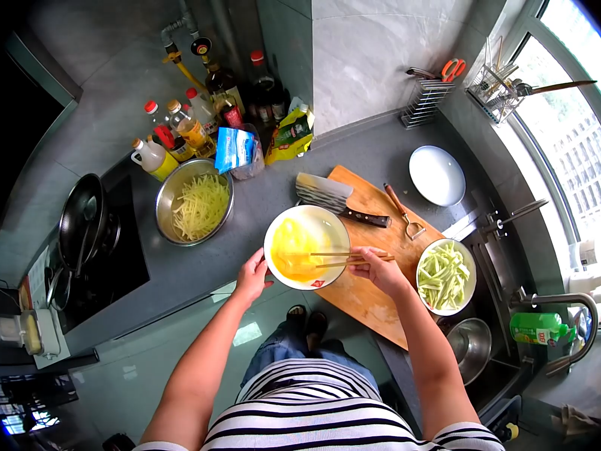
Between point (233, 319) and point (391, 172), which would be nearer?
point (233, 319)

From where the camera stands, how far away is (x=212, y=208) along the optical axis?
0.599m

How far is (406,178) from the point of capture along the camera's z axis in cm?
63.9

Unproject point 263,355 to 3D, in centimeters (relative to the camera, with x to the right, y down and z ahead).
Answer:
(-10.1, 35.1, 55.4)

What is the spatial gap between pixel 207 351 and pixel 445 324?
884mm

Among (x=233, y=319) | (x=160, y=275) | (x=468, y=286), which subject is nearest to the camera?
(x=233, y=319)

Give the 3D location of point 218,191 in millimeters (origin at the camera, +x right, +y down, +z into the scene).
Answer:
(-227, -96, 611)

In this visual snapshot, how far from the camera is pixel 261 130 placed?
0.770 metres

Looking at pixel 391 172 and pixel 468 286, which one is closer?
pixel 468 286

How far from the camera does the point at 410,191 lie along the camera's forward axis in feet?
2.050

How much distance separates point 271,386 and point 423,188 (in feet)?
2.055

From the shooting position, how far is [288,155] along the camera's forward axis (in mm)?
616

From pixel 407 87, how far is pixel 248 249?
0.689 meters

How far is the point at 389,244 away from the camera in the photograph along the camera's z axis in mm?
573

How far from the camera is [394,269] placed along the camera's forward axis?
438mm

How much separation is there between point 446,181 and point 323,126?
408 millimetres

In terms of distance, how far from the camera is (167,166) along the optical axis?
59.1 cm

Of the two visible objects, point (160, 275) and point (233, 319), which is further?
point (160, 275)

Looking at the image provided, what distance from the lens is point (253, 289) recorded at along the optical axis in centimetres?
46.1

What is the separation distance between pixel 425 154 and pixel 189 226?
714 millimetres

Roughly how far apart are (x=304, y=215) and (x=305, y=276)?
0.150 meters

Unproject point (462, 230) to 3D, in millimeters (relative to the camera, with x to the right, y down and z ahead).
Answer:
(505, 11, 593)

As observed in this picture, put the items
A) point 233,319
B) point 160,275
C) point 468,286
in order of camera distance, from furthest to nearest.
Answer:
point 160,275, point 468,286, point 233,319
